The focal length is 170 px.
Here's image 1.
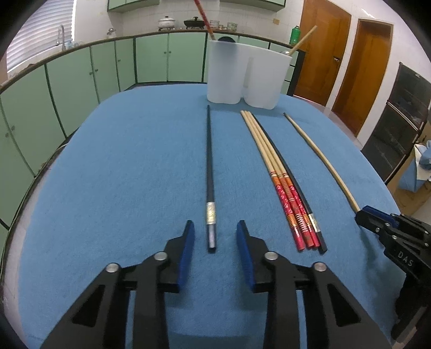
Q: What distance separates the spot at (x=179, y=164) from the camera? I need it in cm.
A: Its depth is about 17.0 cm.
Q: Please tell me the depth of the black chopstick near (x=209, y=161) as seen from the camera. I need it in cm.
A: Estimated at 17.4 cm.
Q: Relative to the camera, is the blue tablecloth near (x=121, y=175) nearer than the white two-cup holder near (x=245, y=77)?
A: yep
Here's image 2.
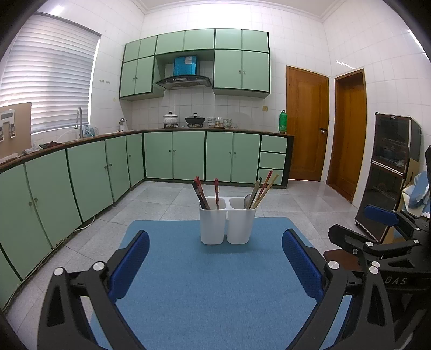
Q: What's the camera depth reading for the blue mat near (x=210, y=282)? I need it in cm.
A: Estimated at 32.2 cm.
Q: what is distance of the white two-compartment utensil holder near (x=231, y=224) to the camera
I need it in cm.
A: 43.6 cm from the camera.
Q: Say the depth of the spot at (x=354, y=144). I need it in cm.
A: I'd say 186.6 cm.
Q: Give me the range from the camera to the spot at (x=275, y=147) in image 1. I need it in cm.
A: Around 20.5 cm.
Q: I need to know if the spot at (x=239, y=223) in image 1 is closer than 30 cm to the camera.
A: yep
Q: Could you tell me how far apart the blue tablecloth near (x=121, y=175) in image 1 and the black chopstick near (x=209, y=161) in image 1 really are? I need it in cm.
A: About 9.5 cm apart.
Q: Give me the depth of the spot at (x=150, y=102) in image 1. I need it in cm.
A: Estimated at 27.2 cm.
